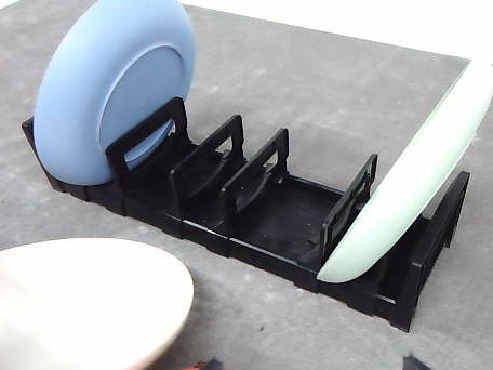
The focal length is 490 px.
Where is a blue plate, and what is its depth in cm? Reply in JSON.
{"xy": [114, 87], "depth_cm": 39.3}
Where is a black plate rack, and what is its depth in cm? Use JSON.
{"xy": [271, 221], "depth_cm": 46.9}
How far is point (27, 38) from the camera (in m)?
0.756
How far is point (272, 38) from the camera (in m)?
0.740
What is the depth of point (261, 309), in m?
0.406
